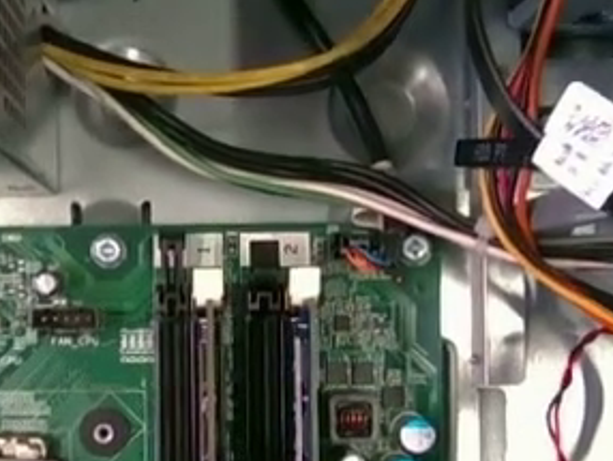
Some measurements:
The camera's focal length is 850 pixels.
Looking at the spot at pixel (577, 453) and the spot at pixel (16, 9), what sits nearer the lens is the spot at pixel (16, 9).
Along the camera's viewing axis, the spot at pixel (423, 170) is 21.5 cm out.
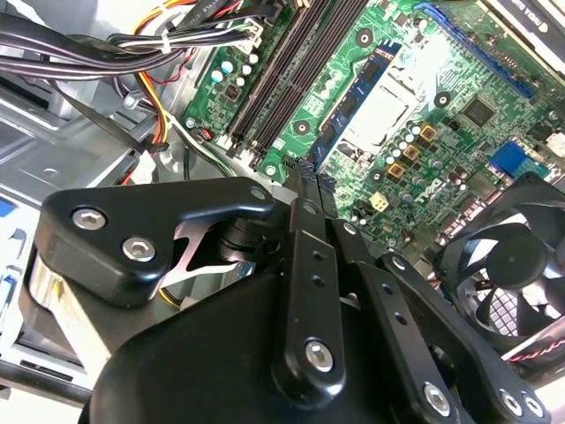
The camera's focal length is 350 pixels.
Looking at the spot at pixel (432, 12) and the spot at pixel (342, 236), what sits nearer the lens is the spot at pixel (342, 236).
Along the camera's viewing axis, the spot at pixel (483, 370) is 8.3 cm out.
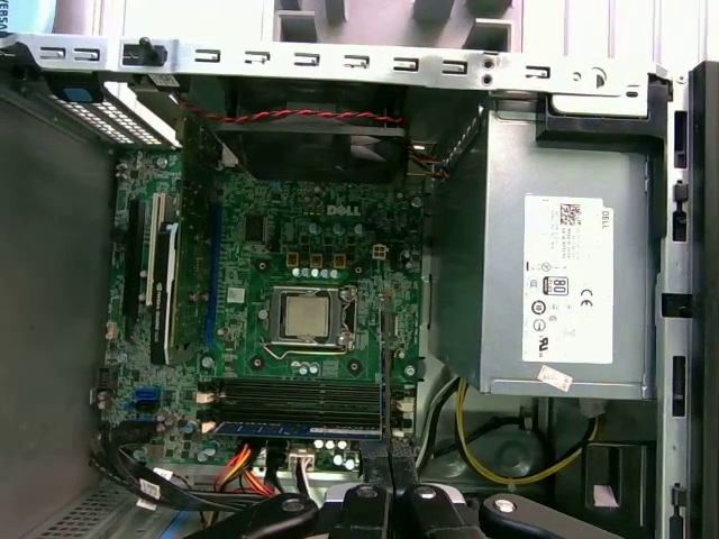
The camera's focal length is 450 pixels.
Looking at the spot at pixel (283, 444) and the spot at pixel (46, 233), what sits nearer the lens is the spot at pixel (46, 233).
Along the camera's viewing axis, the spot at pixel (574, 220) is 20.9 cm out.
